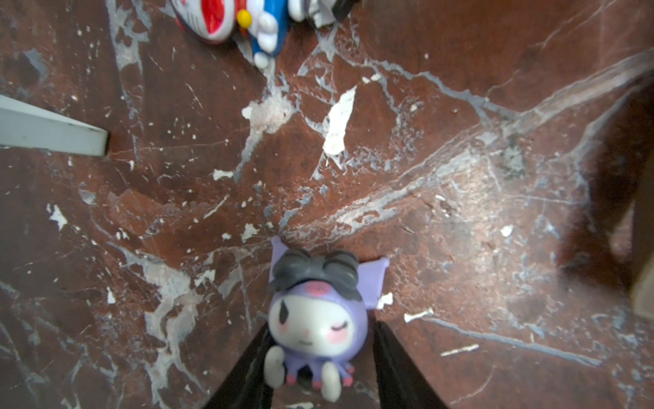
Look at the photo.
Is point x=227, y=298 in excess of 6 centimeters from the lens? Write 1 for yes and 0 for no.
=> 1
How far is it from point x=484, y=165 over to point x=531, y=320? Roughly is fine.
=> Roughly 6 centimeters.
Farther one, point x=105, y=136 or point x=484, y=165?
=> Point x=105, y=136 is further away.
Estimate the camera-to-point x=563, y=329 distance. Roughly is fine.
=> The depth is 9 centimeters.
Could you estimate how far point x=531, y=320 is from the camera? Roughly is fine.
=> Approximately 9 centimeters.
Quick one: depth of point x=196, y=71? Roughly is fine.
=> 11 centimeters, roughly.
